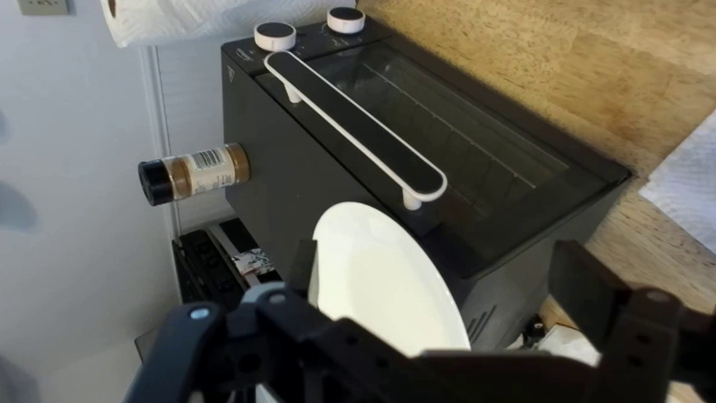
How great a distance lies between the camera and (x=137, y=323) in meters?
2.08

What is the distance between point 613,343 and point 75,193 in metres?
1.79

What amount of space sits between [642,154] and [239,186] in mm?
392

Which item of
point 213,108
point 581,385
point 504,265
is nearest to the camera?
point 581,385

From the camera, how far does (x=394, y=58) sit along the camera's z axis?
0.45m

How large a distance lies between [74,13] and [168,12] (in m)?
1.11

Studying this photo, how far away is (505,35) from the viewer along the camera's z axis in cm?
41.3

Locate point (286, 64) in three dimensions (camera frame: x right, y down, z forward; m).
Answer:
(-0.057, -0.109, 0.343)

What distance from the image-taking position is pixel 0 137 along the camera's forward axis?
1312mm

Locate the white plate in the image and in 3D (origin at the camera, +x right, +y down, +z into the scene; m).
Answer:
(381, 275), at (0.016, 0.051, 0.294)

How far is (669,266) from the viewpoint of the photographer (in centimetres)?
34.5

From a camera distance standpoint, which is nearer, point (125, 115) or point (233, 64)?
point (233, 64)

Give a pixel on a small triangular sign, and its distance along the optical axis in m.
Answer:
(230, 73), 0.431 m

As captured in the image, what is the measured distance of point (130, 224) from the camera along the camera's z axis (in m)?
1.74

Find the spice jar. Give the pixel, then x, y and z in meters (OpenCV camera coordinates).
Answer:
[195, 174], at (-0.159, -0.027, 0.422)

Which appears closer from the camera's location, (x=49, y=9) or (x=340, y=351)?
(x=340, y=351)

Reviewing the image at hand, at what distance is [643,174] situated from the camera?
0.35 m

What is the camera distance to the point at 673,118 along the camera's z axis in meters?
0.32

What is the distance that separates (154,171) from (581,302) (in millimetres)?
382

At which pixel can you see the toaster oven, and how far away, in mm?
(287, 169), 383 mm

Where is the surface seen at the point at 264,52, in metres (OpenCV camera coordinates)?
(-0.093, -0.148, 0.431)

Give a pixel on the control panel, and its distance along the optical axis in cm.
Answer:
[313,47], 45.2 cm
